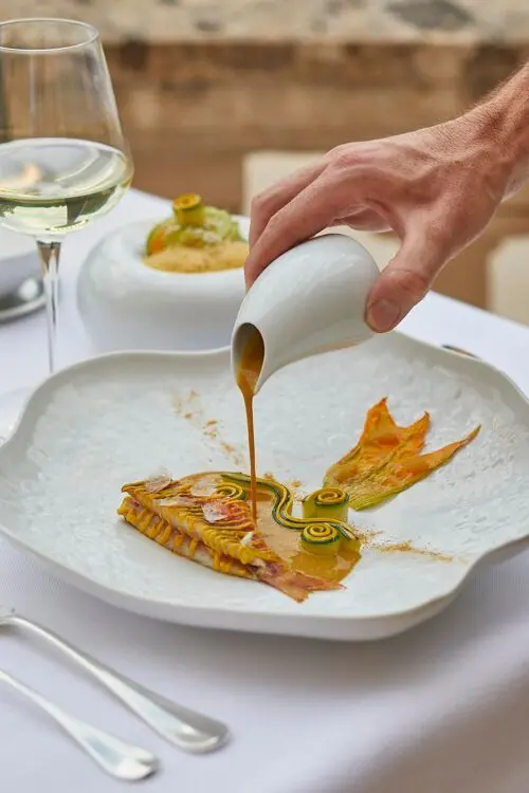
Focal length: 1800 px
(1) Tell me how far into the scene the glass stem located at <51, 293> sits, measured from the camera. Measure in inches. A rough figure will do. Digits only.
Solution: 42
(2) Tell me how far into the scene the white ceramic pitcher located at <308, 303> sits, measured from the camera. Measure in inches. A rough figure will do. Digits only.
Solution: 34
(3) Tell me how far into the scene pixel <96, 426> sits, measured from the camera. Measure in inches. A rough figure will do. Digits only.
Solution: 39
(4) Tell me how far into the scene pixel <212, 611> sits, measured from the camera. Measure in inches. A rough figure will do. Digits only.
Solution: 31
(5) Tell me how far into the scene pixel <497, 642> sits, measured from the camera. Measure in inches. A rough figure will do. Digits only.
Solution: 33
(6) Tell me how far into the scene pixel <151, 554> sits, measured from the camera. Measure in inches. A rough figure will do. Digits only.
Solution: 34
